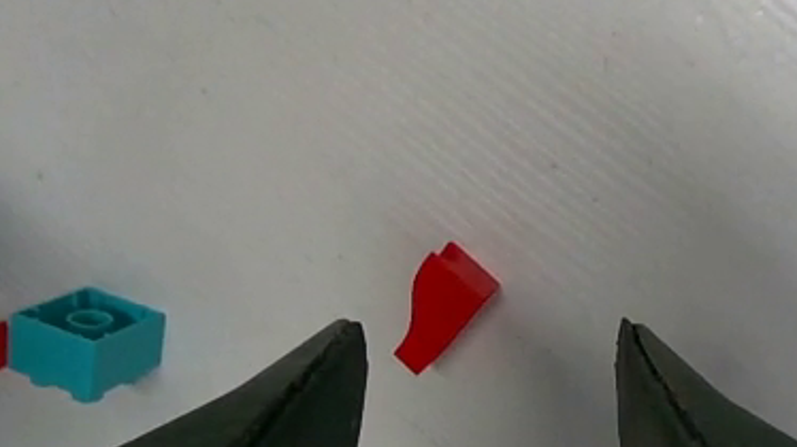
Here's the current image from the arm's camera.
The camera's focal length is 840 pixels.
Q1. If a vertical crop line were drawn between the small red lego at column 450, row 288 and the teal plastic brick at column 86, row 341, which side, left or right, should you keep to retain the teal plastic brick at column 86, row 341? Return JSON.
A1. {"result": "left"}

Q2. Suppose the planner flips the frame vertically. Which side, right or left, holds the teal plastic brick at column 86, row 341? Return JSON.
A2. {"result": "left"}

